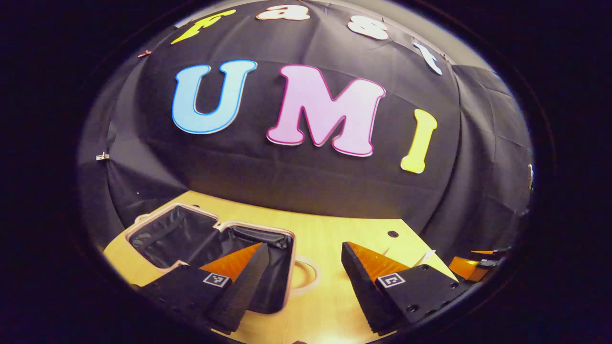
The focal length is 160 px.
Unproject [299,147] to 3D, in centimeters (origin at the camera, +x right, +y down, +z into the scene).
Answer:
(-1.8, -9.9, 47.1)

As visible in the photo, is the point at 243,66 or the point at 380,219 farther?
the point at 380,219

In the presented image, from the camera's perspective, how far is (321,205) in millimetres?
598

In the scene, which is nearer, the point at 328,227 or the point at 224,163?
the point at 224,163

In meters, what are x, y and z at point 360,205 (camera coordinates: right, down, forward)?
(0.233, 0.142, 0.601)

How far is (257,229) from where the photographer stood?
40.2 cm

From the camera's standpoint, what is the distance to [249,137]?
1.464ft

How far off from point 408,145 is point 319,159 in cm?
35.2

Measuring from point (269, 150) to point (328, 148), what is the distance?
0.189m

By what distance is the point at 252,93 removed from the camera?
385 millimetres

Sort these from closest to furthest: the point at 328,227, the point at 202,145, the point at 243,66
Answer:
the point at 243,66 → the point at 202,145 → the point at 328,227

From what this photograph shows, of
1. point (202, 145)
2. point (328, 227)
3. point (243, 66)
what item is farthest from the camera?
point (328, 227)

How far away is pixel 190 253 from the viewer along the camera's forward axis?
0.241m

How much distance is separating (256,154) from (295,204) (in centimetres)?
26.8

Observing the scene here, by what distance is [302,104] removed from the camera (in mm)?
407

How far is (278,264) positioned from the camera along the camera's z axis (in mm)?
323

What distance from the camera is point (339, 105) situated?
1.340ft

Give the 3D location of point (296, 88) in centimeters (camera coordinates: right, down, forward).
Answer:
(-2.5, -29.1, 38.5)

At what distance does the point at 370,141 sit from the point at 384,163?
11.4 cm

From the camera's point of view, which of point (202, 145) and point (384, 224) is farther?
point (384, 224)

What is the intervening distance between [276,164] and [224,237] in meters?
0.309

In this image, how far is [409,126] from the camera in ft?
1.466

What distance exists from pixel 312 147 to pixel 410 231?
2.168ft
